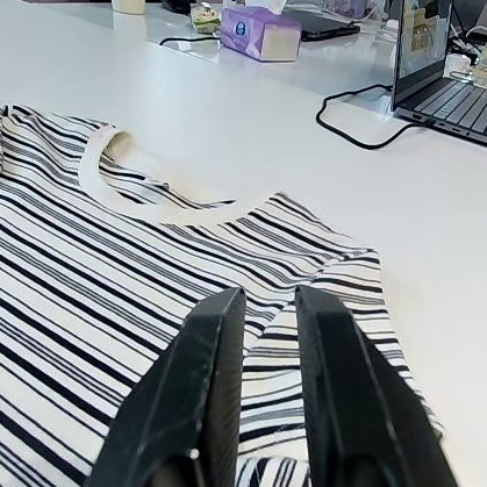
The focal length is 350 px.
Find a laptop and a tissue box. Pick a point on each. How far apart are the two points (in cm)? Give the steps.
Laptop: pixel (466, 110), depth: about 55.7 cm
Tissue box: pixel (265, 35), depth: about 61.3 cm
Difference across the image: about 35.5 cm
Depth difference = 61.3 - 55.7 = 5.6 cm
Total distance = sqrt(difference across the image^2 + depth difference^2) = sqrt(35.5^2 + 5.6^2) = 35.9 cm
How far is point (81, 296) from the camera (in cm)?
18.7
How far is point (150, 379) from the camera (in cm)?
6.5
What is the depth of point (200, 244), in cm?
23.3
